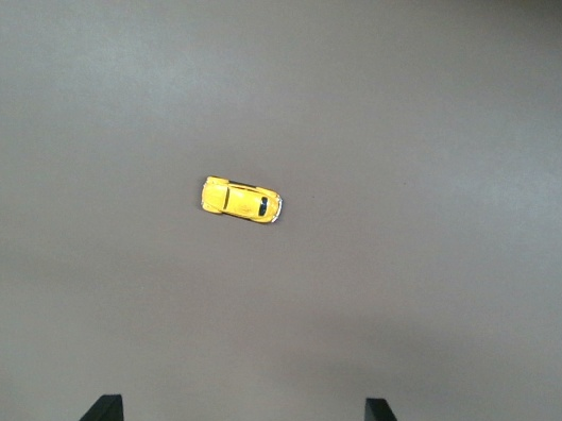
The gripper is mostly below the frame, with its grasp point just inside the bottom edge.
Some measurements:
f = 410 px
Pointing the fingers straight at the car calls for a shift of 3.0 cm left and 8.8 cm up.
The approach-axis offset between the TCP and the car is 39.5 cm.
